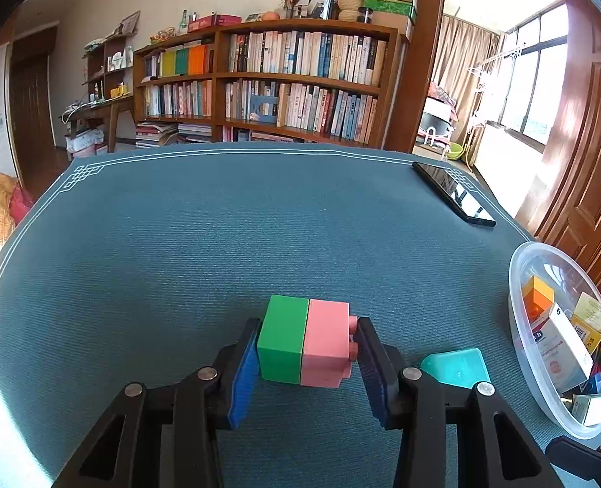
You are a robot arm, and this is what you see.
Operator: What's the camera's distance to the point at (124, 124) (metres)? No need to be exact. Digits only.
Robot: 1.44
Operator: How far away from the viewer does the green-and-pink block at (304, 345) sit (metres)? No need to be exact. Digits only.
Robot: 0.10
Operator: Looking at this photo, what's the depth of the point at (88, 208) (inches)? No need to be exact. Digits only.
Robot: 9
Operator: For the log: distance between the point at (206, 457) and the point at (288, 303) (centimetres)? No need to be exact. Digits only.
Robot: 8
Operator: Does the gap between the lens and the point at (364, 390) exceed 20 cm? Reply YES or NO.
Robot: NO
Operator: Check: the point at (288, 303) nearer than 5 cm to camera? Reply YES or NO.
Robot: NO
